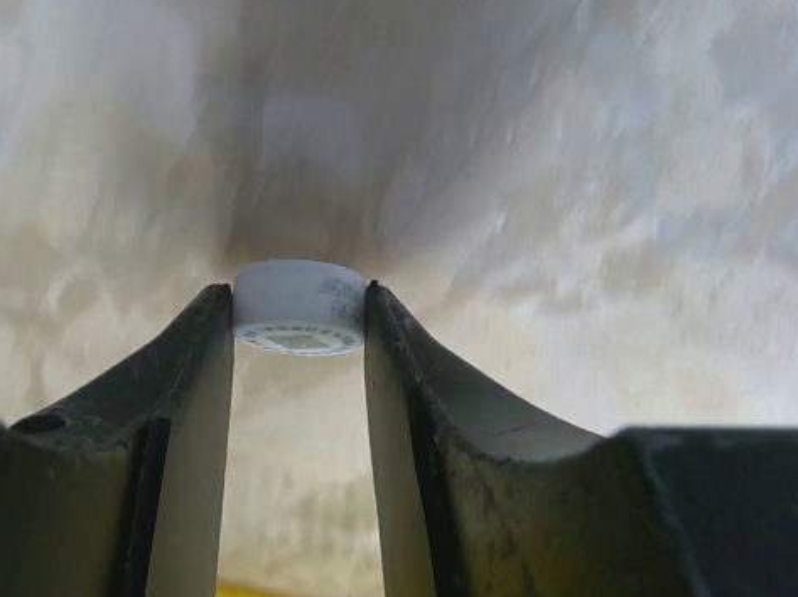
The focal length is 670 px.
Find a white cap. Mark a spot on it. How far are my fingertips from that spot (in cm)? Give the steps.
Where the fingertips would meet: pixel (299, 299), depth ≈ 14.9 cm
White cap: pixel (294, 306), depth ≈ 13.3 cm
Ahead = object depth - fingertip depth = 13.3 - 14.9 = -1.6 cm
Right of the fingertips ≈ -0.1 cm
Down from the fingertips ≈ -0.1 cm
Distance = √(ahead² + right² + down²) = √((-1.6)² + (-0.1)² + (-0.1)²) = 1.6 cm
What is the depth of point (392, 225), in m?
0.14
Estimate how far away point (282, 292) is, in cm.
13.3
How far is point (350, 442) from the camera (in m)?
0.22
